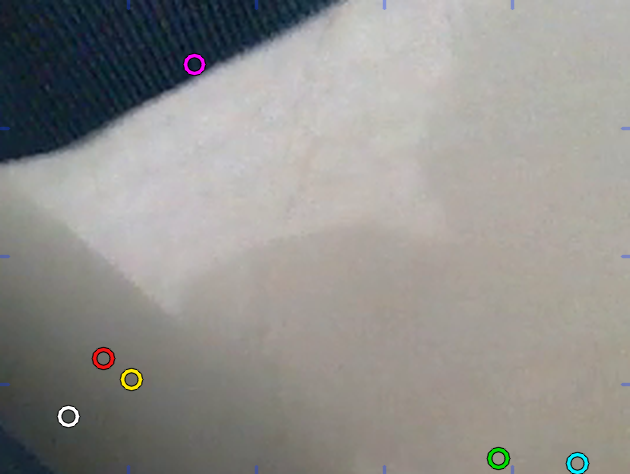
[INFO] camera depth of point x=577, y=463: 4.3 inches
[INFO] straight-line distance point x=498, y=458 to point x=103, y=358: 2.1 inches
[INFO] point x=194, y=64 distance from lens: 4.4 inches
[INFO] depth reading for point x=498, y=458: 4.4 inches
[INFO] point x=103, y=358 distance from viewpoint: 4.8 inches
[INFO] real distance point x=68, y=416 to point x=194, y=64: 2.0 inches
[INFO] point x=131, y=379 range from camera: 4.8 inches
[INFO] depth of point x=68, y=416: 4.9 inches
